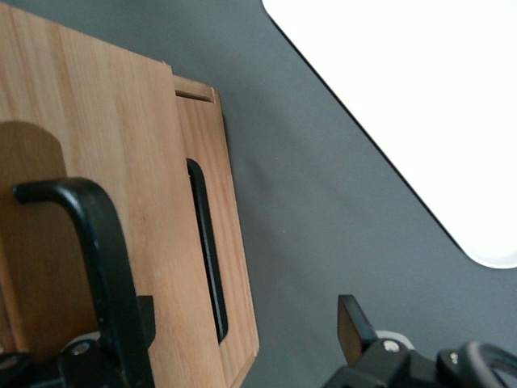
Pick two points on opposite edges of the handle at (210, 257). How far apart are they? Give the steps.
Real size ~ 15.7 cm
Edges: (193, 160), (224, 336)
Apparent size = sqrt((224 - 193)**2 + (336 - 160)**2) = 179 px
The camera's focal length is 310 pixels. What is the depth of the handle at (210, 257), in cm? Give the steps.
Distance from the camera = focal length * real size / apparent size = 310 * 15.7 / 179 = 27.2 cm
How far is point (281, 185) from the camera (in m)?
0.371
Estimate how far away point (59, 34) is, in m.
0.146
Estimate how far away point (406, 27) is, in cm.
29.7
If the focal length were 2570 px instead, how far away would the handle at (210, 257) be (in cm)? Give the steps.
Distance from the camera = focal length * real size / apparent size = 2570 * 15.7 / 179 = 225.4 cm
